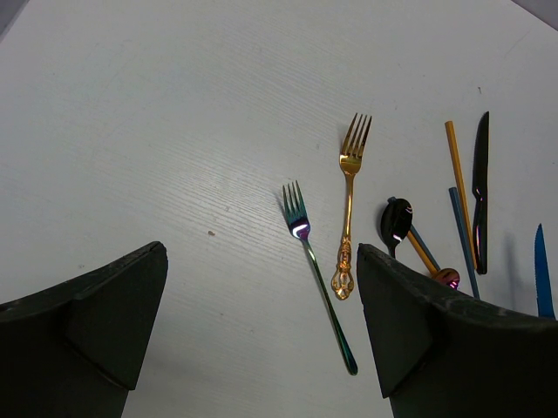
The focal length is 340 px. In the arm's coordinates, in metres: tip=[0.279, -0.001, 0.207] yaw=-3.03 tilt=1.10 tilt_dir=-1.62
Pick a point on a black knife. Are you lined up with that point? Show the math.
Black knife: at (481, 147)
Going straight down, the gripper lands at: (209, 265)
Error right in the picture ~ 0.341 m
Error up in the picture ~ 0.156 m
Picture right, in the arm's axes = (cos(yaw), sin(yaw)) = (cos(-3.03), sin(-3.03)) = (-0.994, -0.111)
Picture up, in the arm's axes = (-sin(yaw), cos(yaw)) = (0.111, -0.994)
Move = error right * picture right + error up * picture up = 0.341 * (-0.994, -0.111) + 0.156 * (0.111, -0.994) = (-0.322, -0.193) m
Goal = tip + move = (0.279, -0.001) + (-0.322, -0.193) = (-0.043, -0.194) m
Length of the move = sqrt((-0.322)**2 + (-0.193)**2) = 0.375 m
Lined up (within 0.02 m)? 0.375 >= 0.02, so no
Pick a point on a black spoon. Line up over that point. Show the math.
Black spoon: at (396, 222)
Going straight down, the gripper lands at: (209, 265)
Error right in the picture ~ 0.197 m
Error up in the picture ~ 0.048 m
Picture right, in the arm's axes = (cos(yaw), sin(yaw)) = (cos(-3.03), sin(-3.03)) = (-0.994, -0.111)
Picture up, in the arm's axes = (-sin(yaw), cos(yaw)) = (0.111, -0.994)
Move = error right * picture right + error up * picture up = 0.197 * (-0.994, -0.111) + 0.048 * (0.111, -0.994) = (-0.190, -0.070) m
Goal = tip + move = (0.279, -0.001) + (-0.190, -0.070) = (0.089, -0.071) m
Length of the move = sqrt((-0.190)**2 + (-0.070)**2) = 0.202 m
Already lined up (within 0.02 m)? 0.202 >= 0.02, so no
